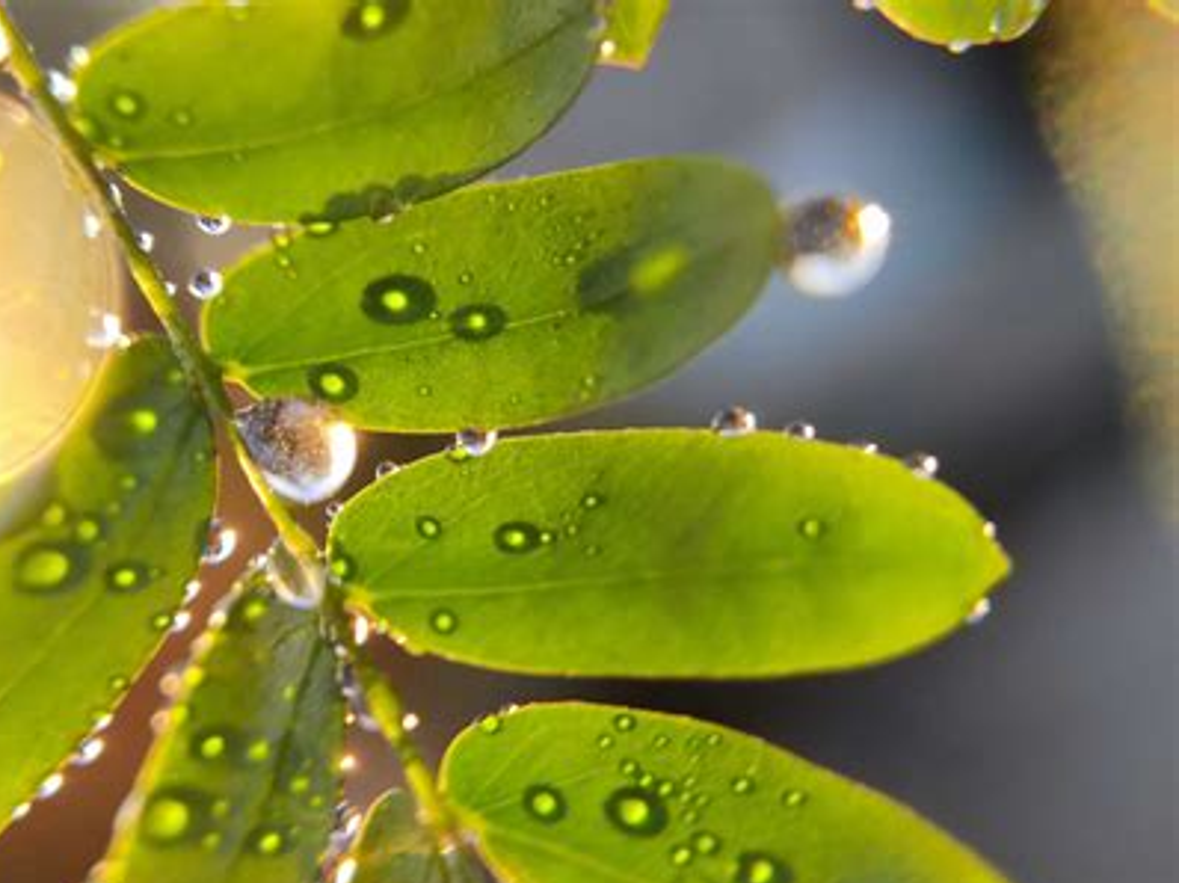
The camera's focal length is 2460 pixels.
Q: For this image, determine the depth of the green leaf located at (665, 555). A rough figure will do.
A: Seen from the camera, the green leaf located at (665, 555) lies at a depth of 6 centimeters.
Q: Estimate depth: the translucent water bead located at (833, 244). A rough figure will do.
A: Along the camera's viewing axis, the translucent water bead located at (833, 244) is 6 centimeters out.
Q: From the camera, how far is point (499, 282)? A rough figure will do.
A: From where the picture was taken, point (499, 282) is about 6 centimeters away.
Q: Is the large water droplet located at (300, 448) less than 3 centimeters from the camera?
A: No.
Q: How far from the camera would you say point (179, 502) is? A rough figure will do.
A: In this image, the depth of point (179, 502) is roughly 6 centimeters.
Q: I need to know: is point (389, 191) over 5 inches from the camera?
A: No.
